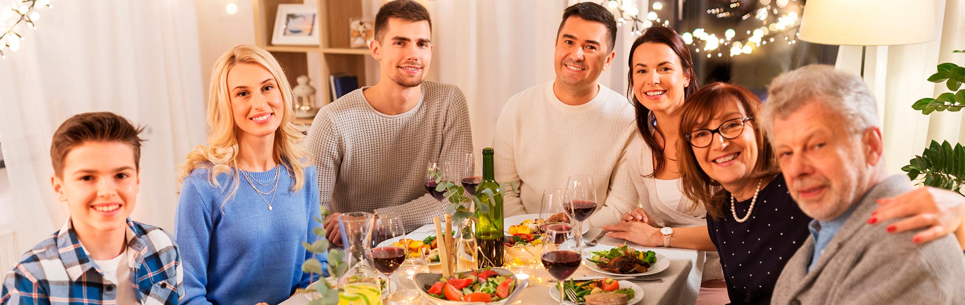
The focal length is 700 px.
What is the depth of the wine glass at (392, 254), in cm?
143.9
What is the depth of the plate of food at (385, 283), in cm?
141.4
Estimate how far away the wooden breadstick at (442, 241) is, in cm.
157.5
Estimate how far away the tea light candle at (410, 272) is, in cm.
174.8
